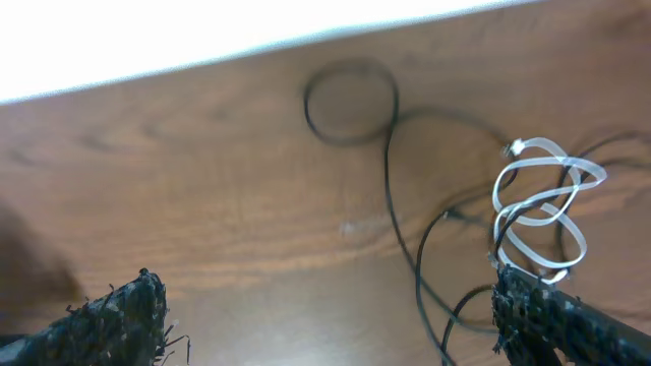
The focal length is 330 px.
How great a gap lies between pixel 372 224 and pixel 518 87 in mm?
299

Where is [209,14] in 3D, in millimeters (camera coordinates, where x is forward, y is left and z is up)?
(445, 154, 227)

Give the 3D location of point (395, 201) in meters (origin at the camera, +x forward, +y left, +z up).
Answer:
(0.440, -0.097, -0.027)

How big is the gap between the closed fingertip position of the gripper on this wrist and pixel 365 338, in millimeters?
338

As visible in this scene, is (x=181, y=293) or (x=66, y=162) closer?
(x=181, y=293)

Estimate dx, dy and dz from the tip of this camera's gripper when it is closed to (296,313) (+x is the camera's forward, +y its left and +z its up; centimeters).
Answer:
(31.0, 3.2, -12.7)

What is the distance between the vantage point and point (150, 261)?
434 mm

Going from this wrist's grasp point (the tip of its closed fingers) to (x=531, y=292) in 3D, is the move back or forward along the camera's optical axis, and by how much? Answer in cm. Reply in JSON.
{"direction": "back", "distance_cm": 1.8}

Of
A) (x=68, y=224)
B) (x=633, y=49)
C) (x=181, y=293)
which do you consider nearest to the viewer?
(x=181, y=293)

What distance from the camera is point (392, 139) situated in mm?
468

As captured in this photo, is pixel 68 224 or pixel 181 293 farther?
pixel 68 224

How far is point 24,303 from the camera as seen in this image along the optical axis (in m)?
0.43

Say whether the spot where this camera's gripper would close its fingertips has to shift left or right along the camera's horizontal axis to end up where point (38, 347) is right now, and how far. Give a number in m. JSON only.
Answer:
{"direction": "left", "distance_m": 0.053}

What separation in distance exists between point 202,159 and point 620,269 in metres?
0.56

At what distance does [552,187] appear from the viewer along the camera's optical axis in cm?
43.3

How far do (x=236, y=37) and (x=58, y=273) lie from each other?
411 mm

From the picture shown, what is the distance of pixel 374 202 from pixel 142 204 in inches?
12.66

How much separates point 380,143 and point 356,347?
265mm

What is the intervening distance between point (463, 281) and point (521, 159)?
0.615ft

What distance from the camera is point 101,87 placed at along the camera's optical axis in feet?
1.72

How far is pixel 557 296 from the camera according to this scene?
0.07 metres

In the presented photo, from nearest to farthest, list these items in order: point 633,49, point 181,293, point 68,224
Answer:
point 181,293
point 68,224
point 633,49

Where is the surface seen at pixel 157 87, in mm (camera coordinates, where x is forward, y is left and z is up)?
(517, 261, 148)

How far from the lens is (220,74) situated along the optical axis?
51.8cm

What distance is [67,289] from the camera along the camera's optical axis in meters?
0.43

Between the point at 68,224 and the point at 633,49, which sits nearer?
the point at 68,224

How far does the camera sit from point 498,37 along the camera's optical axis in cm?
51.1
